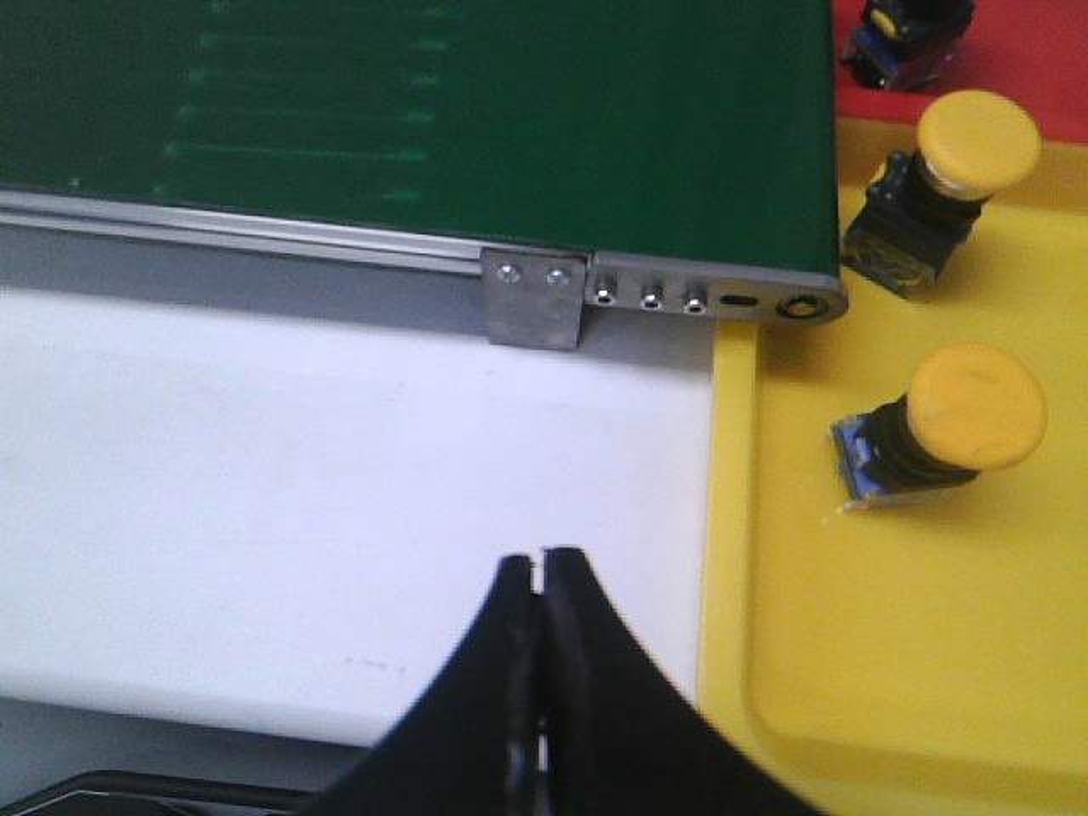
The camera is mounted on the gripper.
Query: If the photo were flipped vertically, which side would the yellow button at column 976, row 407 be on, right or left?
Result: Right
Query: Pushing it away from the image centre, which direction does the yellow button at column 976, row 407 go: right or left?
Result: Right
